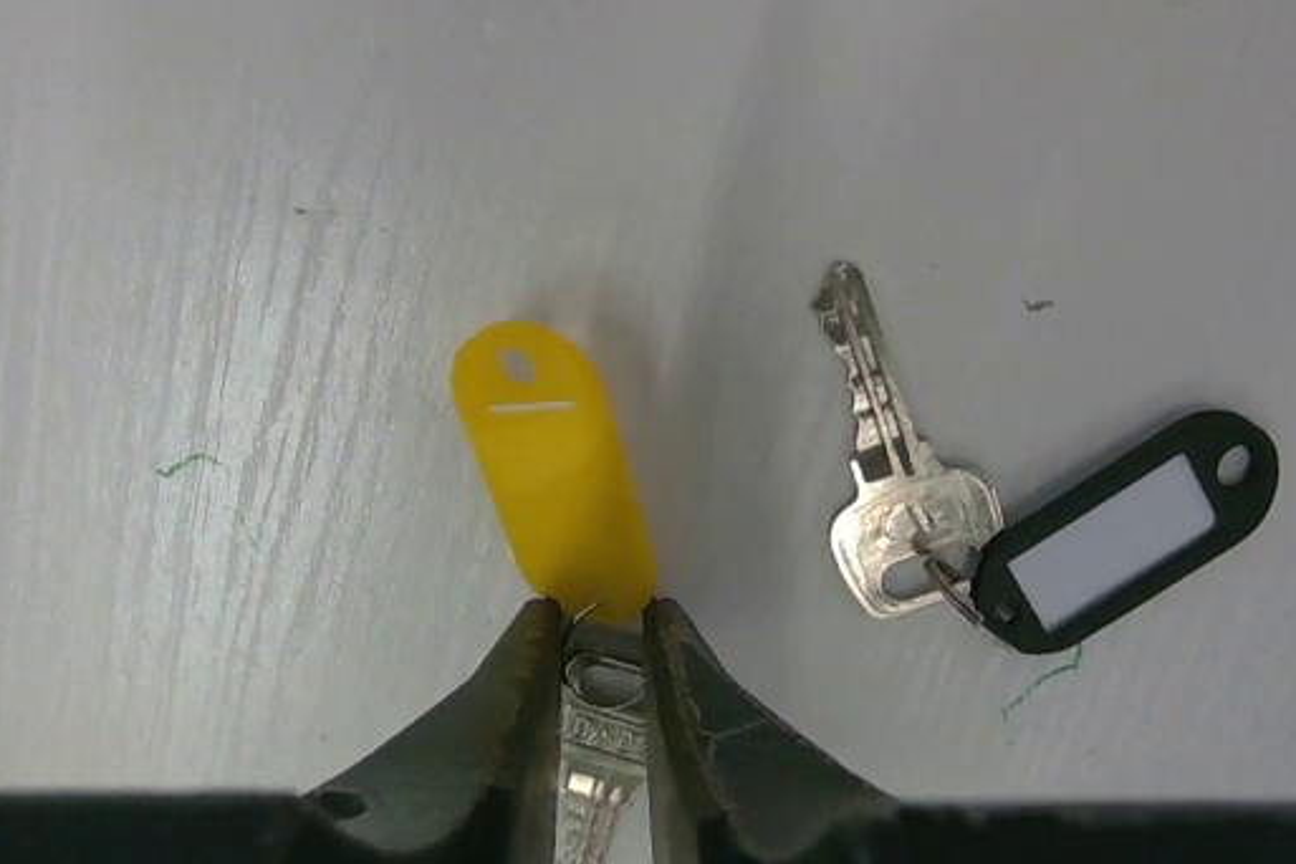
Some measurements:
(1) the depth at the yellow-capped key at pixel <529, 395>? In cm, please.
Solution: Roughly 13.7 cm.
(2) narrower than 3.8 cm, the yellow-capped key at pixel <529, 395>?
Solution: yes
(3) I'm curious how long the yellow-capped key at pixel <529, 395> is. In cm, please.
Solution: Roughly 4.7 cm at its longest.
